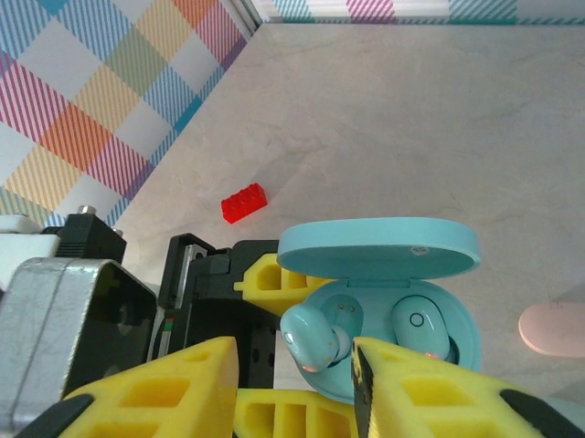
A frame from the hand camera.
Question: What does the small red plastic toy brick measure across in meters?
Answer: 0.037 meters

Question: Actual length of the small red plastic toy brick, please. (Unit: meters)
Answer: 0.069 meters

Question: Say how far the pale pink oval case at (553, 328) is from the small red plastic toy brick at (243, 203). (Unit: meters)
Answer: 0.369 meters

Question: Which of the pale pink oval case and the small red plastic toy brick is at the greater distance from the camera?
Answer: the small red plastic toy brick

